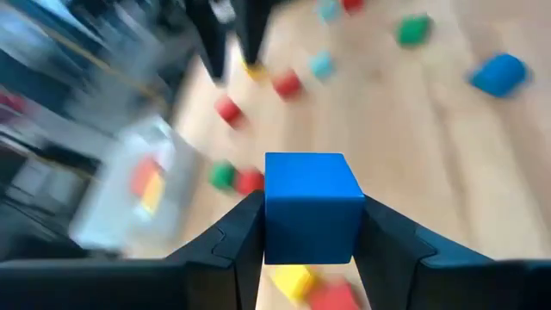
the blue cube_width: 30 mm
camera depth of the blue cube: 85 mm
